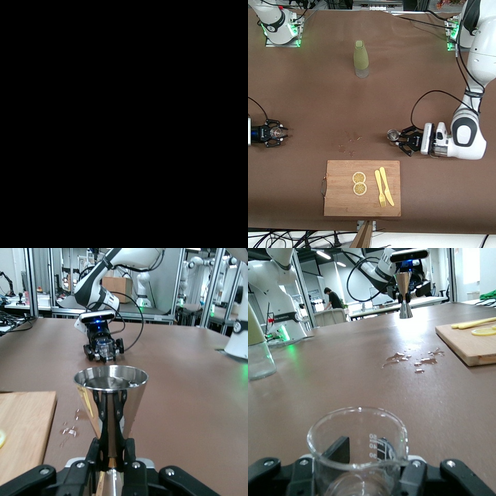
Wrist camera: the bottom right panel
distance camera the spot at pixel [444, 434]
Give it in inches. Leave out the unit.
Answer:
7.1
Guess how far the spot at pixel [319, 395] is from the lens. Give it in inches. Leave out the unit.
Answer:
13.0
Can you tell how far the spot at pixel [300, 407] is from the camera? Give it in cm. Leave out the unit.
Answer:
30.0
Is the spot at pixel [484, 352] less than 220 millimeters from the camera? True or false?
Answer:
False
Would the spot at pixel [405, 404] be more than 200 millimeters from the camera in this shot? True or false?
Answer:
True
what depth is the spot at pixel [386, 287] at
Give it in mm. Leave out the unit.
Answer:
797
